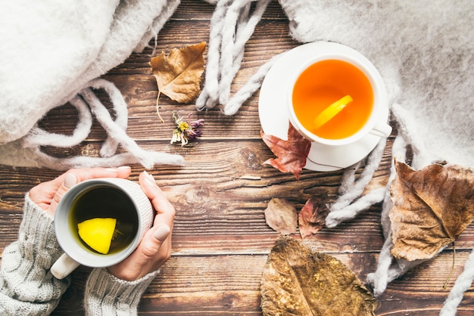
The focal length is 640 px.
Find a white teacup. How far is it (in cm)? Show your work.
Position in the image: (338, 78)
Edges: (313, 55), (379, 136)
Apparent size = √((379 - 313)² + (136 - 55)²) = 104 px
Physical size ≈ 11.1 cm
Depth = focal length · physical size / apparent size = 640 · 11.1 / 104 = 68.3 cm
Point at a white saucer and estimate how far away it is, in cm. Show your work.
Position in the image: (281, 117)
Edges: (270, 69), (347, 165)
Apparent size = √((347 - 270)² + (165 - 69)²) = 123 px
Physical size ≈ 14.0 cm
Depth = focal length · physical size / apparent size = 640 · 14.0 / 123 = 72.8 cm
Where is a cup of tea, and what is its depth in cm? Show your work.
Position in the image: (338, 97)
Edges: (294, 75), (391, 127)
Apparent size = √((391 - 294)² + (127 - 75)²) = 110 px
Physical size ≈ 11.9 cm
Depth = focal length · physical size / apparent size = 640 · 11.9 / 110 = 69.2 cm
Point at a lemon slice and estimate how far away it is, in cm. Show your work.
Position in the image: (98, 233)
Edges: (77, 224), (111, 240)
Apparent size = √((111 - 77)² + (240 - 224)²) = 38 px
Physical size ≈ 3.9 cm
Depth = focal length · physical size / apparent size = 640 · 3.9 / 38 = 65.7 cm
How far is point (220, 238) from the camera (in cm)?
75.2
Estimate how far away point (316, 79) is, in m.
0.688
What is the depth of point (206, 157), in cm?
75.2
